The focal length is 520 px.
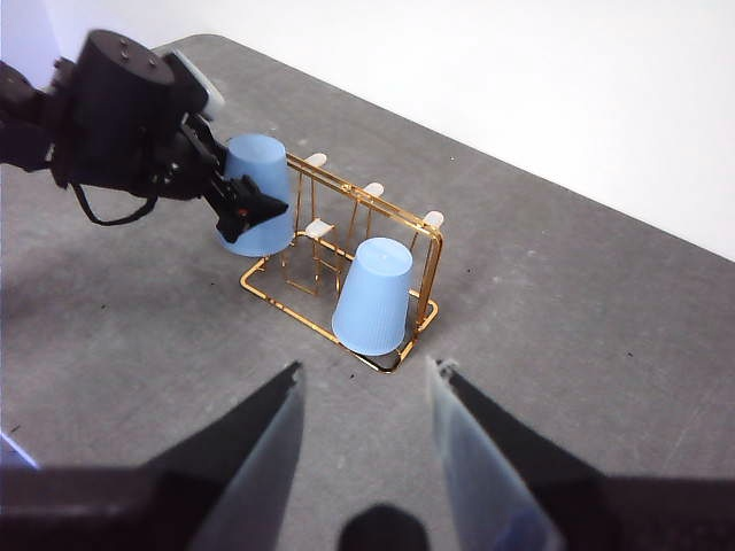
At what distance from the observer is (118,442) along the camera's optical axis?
49.4 cm

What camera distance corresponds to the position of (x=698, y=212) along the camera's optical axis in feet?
2.54

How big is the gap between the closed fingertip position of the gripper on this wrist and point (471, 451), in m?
0.04

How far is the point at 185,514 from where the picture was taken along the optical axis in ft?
0.20

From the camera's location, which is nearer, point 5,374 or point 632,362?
point 5,374

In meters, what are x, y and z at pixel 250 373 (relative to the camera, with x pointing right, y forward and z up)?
(-0.136, 0.561, -0.108)

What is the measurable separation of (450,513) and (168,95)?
1.431 feet

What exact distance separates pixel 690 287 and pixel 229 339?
62.9cm

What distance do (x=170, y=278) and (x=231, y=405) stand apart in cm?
19.5

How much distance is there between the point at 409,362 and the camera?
595mm

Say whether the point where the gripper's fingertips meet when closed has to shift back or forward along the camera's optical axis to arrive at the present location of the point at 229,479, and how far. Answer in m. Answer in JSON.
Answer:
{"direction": "back", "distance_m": 0.058}

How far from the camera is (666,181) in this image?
0.77 meters

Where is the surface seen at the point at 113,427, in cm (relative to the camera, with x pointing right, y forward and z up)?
(-25.4, 50.3, -14.9)

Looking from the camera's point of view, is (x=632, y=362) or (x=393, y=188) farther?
(x=393, y=188)

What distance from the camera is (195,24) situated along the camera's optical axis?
1.11 m

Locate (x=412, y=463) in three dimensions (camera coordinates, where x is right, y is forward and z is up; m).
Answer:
(0.036, 0.515, -0.188)

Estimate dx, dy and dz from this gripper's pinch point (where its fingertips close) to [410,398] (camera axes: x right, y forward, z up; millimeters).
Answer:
(37, 430, -110)

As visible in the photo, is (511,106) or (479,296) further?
(511,106)

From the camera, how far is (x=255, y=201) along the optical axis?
480 millimetres

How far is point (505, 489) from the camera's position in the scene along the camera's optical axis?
0.273ft

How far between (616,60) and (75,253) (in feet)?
2.48

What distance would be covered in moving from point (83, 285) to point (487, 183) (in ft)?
1.96

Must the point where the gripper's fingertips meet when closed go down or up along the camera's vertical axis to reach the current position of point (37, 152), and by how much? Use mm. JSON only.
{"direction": "up", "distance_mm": 118}

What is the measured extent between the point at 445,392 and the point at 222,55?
3.537 feet

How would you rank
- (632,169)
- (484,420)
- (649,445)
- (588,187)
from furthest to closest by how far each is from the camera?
1. (588,187)
2. (632,169)
3. (649,445)
4. (484,420)

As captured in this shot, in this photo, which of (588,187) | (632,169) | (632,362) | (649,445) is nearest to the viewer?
(649,445)

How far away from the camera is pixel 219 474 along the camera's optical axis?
7.6 cm
